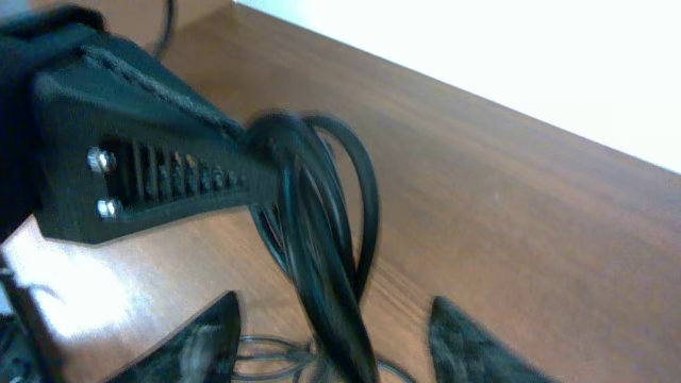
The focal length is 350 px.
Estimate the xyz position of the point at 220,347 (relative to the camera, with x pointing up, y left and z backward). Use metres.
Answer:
(-0.036, 0.027, -0.079)

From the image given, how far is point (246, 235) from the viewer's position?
0.498 m

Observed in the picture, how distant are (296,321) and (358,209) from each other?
178mm

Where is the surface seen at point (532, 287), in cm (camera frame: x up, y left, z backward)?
(-11.7, -23.4, -41.2)

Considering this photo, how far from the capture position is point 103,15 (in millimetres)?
794

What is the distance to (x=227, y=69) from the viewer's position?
780 mm

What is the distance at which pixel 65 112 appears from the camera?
0.321 feet

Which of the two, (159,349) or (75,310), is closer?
(159,349)

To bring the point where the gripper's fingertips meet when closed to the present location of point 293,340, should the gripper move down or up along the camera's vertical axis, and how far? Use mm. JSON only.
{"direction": "down", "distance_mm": 141}

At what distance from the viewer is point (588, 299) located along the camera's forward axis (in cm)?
39.7

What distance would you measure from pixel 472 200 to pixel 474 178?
0.140ft

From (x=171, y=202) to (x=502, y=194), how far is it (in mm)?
476

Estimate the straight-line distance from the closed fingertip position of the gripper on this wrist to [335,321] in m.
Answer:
0.021

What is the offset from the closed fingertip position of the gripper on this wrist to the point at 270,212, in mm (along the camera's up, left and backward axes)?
(26, 27, -45)

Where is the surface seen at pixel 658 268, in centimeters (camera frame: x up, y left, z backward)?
(-9.4, -38.4, -41.1)

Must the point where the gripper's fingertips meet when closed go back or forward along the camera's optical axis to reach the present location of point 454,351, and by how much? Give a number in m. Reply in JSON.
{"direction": "back", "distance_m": 0.020}

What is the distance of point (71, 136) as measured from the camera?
10.3 cm

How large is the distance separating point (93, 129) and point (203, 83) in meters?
0.720

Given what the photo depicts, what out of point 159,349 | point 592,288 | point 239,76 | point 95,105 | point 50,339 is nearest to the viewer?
point 159,349

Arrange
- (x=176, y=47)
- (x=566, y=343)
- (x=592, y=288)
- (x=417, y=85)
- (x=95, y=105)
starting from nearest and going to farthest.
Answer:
(x=95, y=105)
(x=566, y=343)
(x=592, y=288)
(x=417, y=85)
(x=176, y=47)

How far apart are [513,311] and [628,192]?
0.261m

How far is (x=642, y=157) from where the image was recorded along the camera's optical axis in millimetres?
515

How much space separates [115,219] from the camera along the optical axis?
125mm

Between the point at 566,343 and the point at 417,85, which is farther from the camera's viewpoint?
the point at 417,85

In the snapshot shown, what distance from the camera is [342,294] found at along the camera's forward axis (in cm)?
11.3

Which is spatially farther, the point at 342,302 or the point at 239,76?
the point at 239,76

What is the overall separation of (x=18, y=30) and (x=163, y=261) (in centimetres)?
42.6
